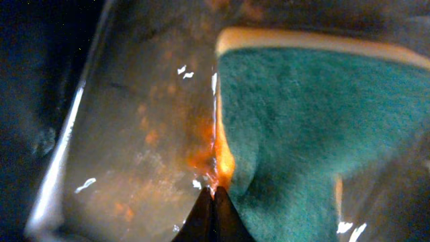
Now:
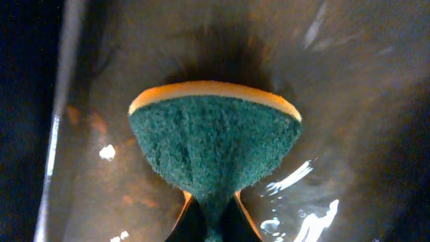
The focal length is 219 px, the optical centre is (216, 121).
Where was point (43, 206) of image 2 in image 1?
[60, 140]
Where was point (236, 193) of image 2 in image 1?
on the gripper
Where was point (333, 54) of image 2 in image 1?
out of view
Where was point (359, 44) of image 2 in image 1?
out of view
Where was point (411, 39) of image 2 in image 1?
out of view
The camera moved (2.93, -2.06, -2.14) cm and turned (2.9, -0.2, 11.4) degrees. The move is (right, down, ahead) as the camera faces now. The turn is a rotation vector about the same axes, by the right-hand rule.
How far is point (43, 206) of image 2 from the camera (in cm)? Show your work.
Same point in image 1: (60, 140)
Lens distortion: small
Corrected for the turn = (60, 140) rotated by (-2.9, 0.2, -11.4) degrees = (68, 182)
Disparity in x = 68 - 43 = 25 px
Pixels from centre = 68 - 216 = -148 px
Depth = (focal length × move right - pixels from centre × move ahead) / disparity = (219 × 2.93 - (-148) × (-2.14)) / 25 = (641.67 - 316.72) / 25 = 324.95 / 25 = 13.0 cm
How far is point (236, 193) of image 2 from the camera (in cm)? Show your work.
Same point in image 1: it moves with the camera, so can't triangulate
Depth by eye ≈ 8.3 cm
